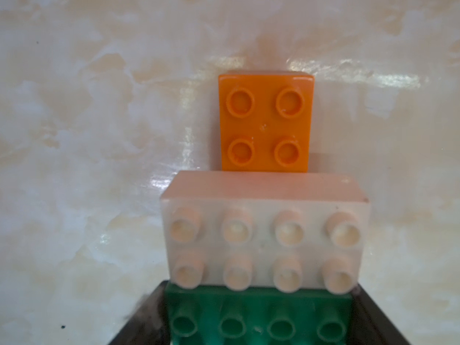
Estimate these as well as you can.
Euclidean distance, fingertips → the small orange lego brick @ (264, 102)? Use a full sentence.
Answer:
The separation between the fingertips and the small orange lego brick @ (264, 102) measures 6.9 cm.
Euclidean distance, fingertips → the green brick @ (264, 324)? Use a full sentence.
Answer:
The separation between the fingertips and the green brick @ (264, 324) measures 2.1 cm.
